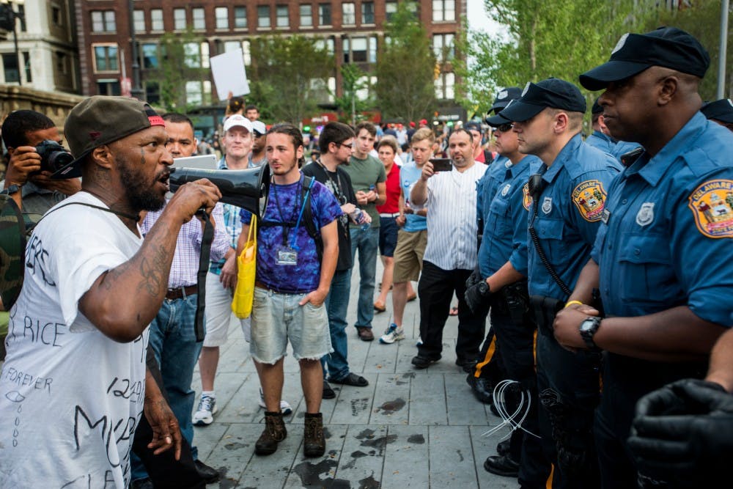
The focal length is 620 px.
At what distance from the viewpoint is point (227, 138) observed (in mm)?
5508

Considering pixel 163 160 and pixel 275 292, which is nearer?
pixel 163 160

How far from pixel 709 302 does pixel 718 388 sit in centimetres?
42

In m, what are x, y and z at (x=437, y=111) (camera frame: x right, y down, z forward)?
(5.56, -10.48, 49.00)

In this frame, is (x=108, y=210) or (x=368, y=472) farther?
(x=368, y=472)

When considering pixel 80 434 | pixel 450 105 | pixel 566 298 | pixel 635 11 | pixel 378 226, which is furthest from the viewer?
pixel 450 105

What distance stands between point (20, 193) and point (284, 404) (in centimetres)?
256

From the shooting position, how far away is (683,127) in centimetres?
221

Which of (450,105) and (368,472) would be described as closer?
(368,472)

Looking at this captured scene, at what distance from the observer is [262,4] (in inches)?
2383

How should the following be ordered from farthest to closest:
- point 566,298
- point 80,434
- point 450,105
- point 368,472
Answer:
point 450,105, point 368,472, point 566,298, point 80,434

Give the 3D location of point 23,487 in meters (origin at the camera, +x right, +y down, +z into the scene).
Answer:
(-1.09, 0.77, 1.98)

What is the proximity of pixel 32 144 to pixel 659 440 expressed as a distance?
366 cm

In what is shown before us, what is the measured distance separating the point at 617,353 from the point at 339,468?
2387mm

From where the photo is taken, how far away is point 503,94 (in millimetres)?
4754

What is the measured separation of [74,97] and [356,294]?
1159 centimetres

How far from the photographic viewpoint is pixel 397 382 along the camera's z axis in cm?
564

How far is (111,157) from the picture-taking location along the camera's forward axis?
2.23 meters

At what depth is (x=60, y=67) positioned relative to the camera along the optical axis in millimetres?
62906

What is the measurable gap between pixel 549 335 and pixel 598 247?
1.90 feet

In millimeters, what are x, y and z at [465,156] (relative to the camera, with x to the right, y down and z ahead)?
(944, -842, 5973)

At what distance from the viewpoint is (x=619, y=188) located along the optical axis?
2.49 meters

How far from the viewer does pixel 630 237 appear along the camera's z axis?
7.34 feet
